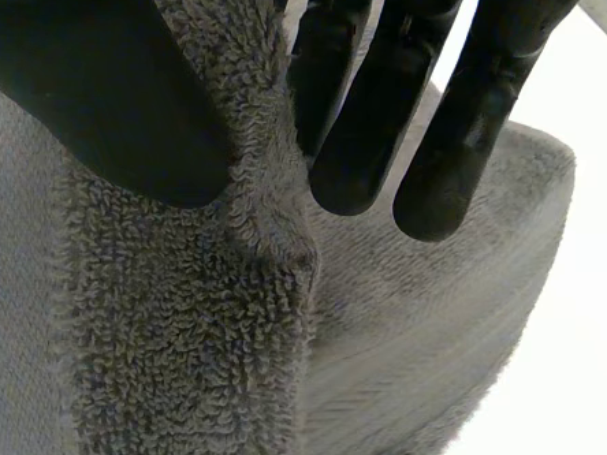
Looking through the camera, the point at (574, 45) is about 0.57m away.
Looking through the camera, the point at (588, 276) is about 0.43m away.
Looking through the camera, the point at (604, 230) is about 0.46m away.
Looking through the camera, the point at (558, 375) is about 0.38m away.
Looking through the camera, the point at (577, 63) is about 0.55m away.
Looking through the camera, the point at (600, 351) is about 0.40m away.
